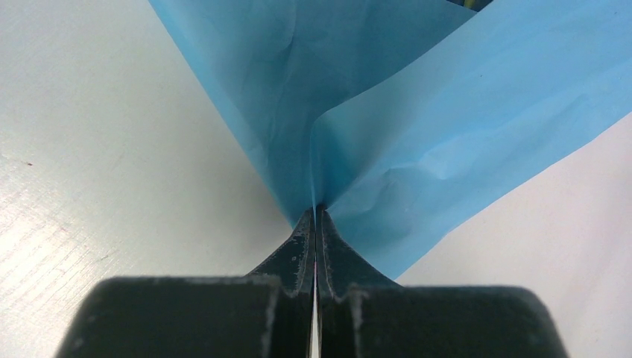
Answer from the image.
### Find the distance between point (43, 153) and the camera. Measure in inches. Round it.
4 in

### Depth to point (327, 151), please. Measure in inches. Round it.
6 in

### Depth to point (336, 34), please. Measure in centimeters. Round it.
14 cm

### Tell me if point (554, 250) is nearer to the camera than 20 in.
yes

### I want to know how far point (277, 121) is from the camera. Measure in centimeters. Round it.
14 cm

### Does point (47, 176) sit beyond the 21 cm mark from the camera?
no

